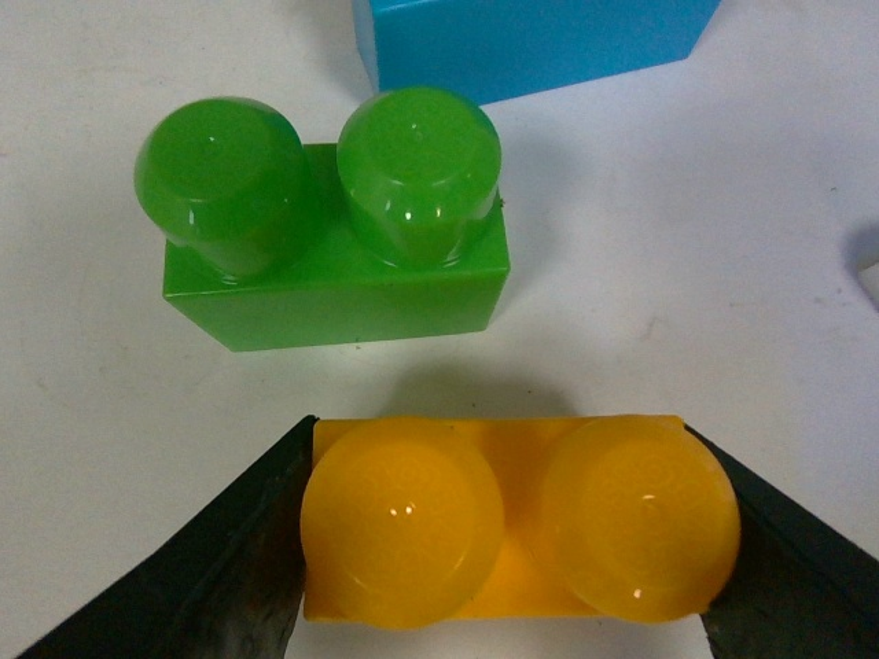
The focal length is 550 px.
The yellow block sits 7.0 centimeters from the camera.
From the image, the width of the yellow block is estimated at 2.9 centimeters.
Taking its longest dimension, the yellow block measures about 5.7 centimeters.
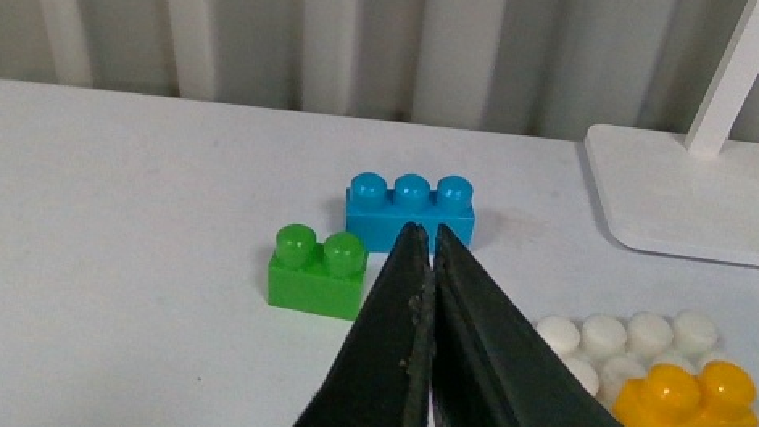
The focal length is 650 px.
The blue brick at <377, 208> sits 47.1 centimeters from the camera.
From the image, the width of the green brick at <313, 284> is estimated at 6.3 centimeters.
